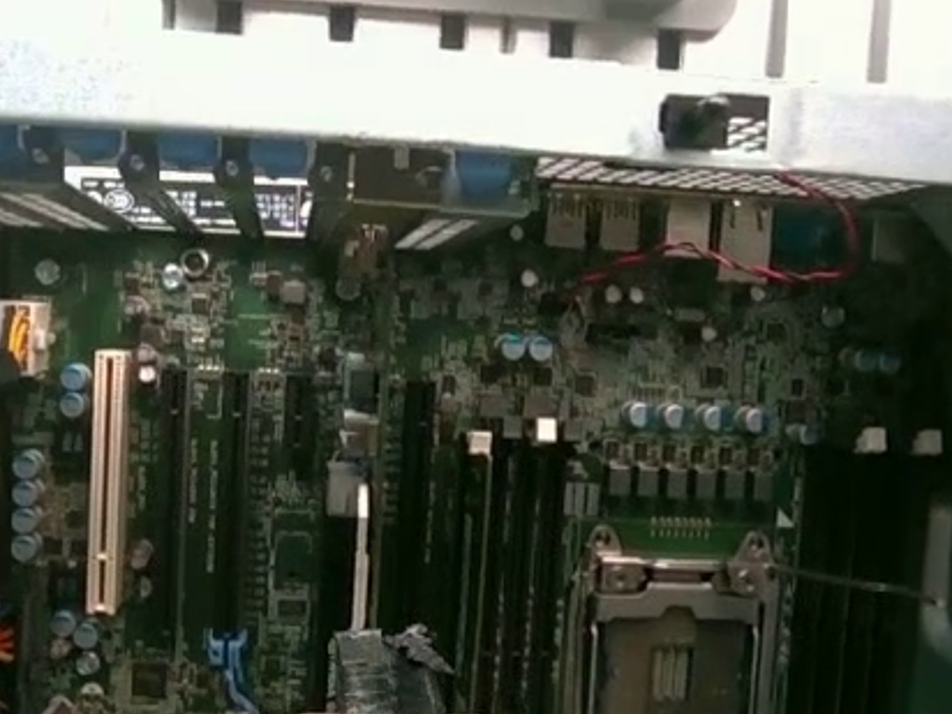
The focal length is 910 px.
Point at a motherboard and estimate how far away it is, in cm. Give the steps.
Pixel: (516, 449)
Edge pixels: (15, 480), (801, 488)
Size in pixels = sqrt((801 - 15)^2 + (488 - 480)^2) = 786 px
Actual size: about 27.1 cm
Distance from the camera = focal length * actual size / size in pixels = 910 * 27.1 / 786 = 31.4 cm
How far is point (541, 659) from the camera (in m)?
0.315
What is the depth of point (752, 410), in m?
0.311
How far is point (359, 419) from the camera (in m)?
0.242
